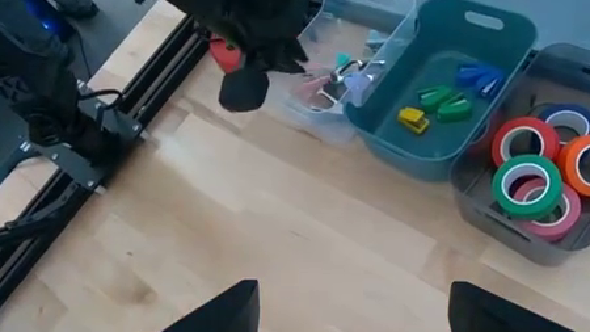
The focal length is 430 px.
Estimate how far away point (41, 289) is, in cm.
61.8
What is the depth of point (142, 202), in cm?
62.4
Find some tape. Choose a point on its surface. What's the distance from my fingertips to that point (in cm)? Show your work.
Where the fingertips would meet: pixel (360, 299), depth ≈ 10.9 cm
Tape: pixel (534, 167), depth ≈ 41.3 cm
Forward = object depth − fingertip depth = 41.3 − 10.9 = 30.4 cm
Right of the fingertips ≈ 19.8 cm
Down from the fingertips ≈ -7.6 cm
Total distance = √(forward² + right² + down²) = √(30.4² + 19.8² + (-7.6)²) = 37.1 cm
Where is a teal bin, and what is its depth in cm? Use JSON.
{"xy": [470, 32], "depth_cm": 51.4}
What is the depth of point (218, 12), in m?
0.433
